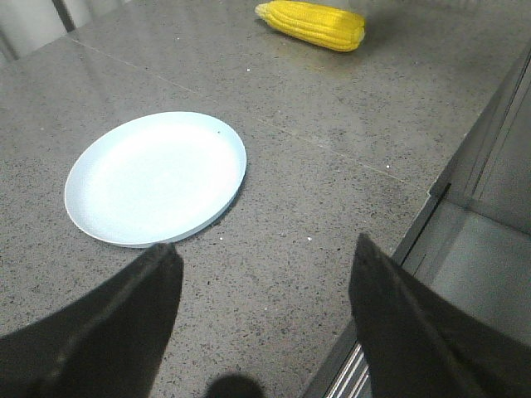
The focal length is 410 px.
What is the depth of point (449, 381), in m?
0.07
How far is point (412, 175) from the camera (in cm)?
40.4
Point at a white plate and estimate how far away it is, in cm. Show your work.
Pixel: (161, 176)
Endpoints: (65, 197), (246, 161)
Apparent size = √((246 − 65)² + (197 − 161)²) = 185 px
Real size ≈ 18.0 cm
Depth = focal length × real size / apparent size = 410 × 18.0 / 185 = 39.9 cm
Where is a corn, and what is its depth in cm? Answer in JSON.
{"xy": [327, 26], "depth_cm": 54.6}
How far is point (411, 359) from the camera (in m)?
0.08
